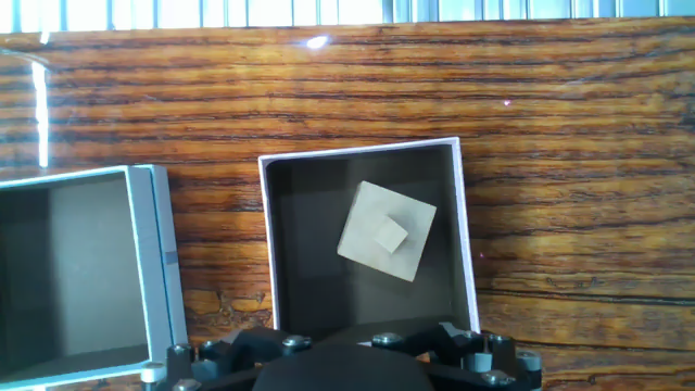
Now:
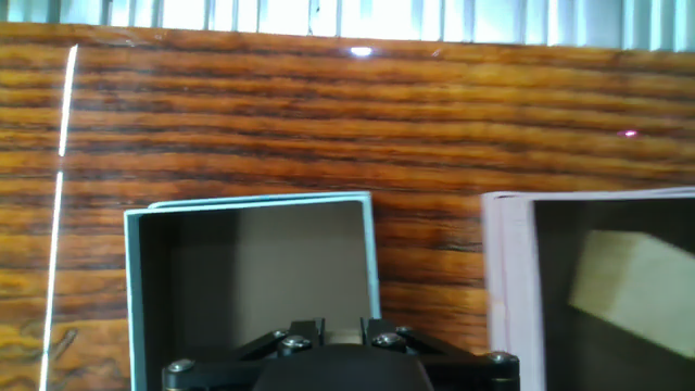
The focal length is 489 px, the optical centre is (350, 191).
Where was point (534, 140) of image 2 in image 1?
[312, 110]
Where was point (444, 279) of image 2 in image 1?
[240, 237]
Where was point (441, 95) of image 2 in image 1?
[228, 75]
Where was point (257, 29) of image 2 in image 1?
[62, 28]
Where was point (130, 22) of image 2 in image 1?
out of view
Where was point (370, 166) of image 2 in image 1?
[169, 143]
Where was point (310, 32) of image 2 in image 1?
[110, 26]
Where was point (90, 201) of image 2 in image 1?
out of view
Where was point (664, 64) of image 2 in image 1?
[420, 34]
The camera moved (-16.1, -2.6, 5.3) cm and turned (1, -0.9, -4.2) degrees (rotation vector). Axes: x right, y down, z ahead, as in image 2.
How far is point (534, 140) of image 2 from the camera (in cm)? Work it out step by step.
Match in image 1: (312, 110)
Lens distortion: small
With the camera's turn undone = (312, 110) rotated by (-1, 0.9, 4.2) degrees = (326, 117)
Parallax in x = 326 - 534 = -208 px
Pixels from centre = 326 - 350 = -24 px
Depth = (focal length × move right - pixels from centre × move ahead) / parallax = (489 × (-16.1) - (-24) × 5.3) / (-208) = (-7872.9 - (-127.2)) / (-208) = -7745.7 / (-208) = 37.2 cm
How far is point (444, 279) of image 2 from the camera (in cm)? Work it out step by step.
Match in image 1: (240, 237)
Lens distortion: small
With the camera's turn undone = (240, 237) rotated by (-1, 0.9, 4.2) degrees = (244, 238)
Parallax in x = 244 - 444 = -200 px
Pixels from centre = 244 - 350 = -106 px
Depth = (focal length × move right - pixels from centre × move ahead) / parallax = (489 × (-16.1) - (-106) × 5.3) / (-200) = (-7872.9 - (-561.8)) / (-200) = -7311.1 / (-200) = 36.6 cm
